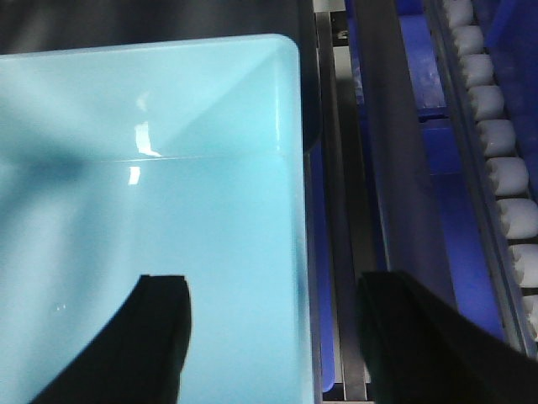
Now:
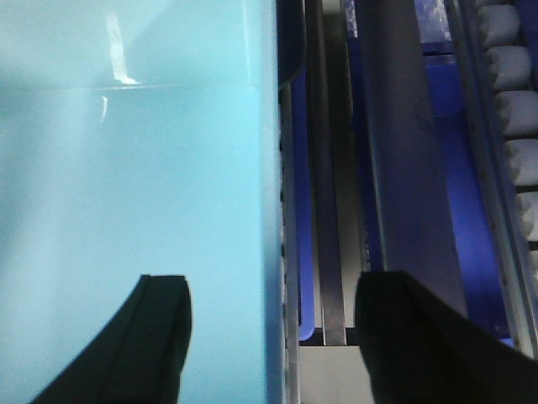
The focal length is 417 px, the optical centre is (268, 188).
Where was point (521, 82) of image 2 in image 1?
[508, 150]
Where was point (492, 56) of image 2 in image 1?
[481, 128]
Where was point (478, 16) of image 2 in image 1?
[469, 94]
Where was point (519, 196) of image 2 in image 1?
[510, 248]
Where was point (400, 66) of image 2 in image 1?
[402, 137]
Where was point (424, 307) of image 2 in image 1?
on the gripper
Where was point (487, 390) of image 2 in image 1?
on the gripper
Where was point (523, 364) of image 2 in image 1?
on the gripper
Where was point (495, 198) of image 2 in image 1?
[491, 249]
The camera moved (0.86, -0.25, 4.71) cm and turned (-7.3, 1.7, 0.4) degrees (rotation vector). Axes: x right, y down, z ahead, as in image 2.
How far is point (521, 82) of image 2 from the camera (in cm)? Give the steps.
Same point in image 1: (508, 150)
Lens distortion: small
Without the rotation = (508, 150) rotated by (7.3, -1.7, -0.4) degrees = (496, 95)
Disparity in x = 496 - 521 = -25 px
Pixels from centre = 496 - 268 = 228 px
Depth = (focal length * move right - pixels from centre * move ahead) / disparity = (417 * 0.86 - 228 * 4.71) / (-25) = (358.62 - 1073.88) / (-25) = -715.26 / (-25) = 28.6 cm
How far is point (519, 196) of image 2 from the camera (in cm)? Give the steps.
Same point in image 1: (510, 248)
Lens distortion: small
Without the rotation = (510, 248) rotated by (7.3, -1.7, -0.4) degrees = (492, 192)
Disparity in x = 492 - 519 = -27 px
Pixels from centre = 492 - 268 = 224 px
Depth = (focal length * move right - pixels from centre * move ahead) / disparity = (417 * 0.86 - 224 * 4.71) / (-27) = (358.62 - 1055.04) / (-27) = -696.42 / (-27) = 25.8 cm
